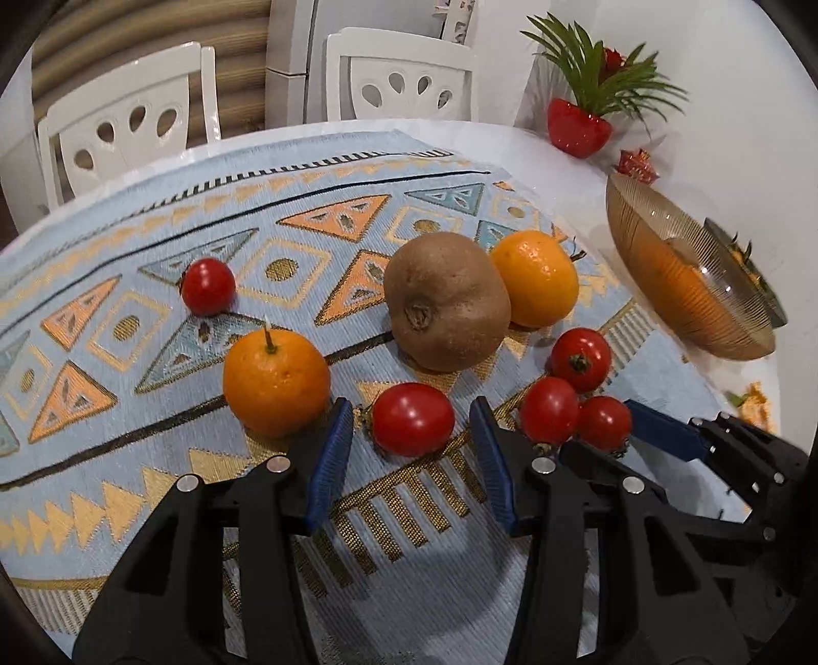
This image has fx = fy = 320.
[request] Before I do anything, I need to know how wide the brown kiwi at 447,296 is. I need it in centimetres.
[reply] 5 centimetres
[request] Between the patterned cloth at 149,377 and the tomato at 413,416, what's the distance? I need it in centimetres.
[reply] 13 centimetres
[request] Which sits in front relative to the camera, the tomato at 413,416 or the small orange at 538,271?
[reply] The tomato
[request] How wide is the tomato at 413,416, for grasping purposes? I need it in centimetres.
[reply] 3 centimetres
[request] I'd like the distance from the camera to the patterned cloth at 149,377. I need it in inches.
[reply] 4 inches
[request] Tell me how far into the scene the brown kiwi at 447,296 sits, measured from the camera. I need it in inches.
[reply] 5 inches
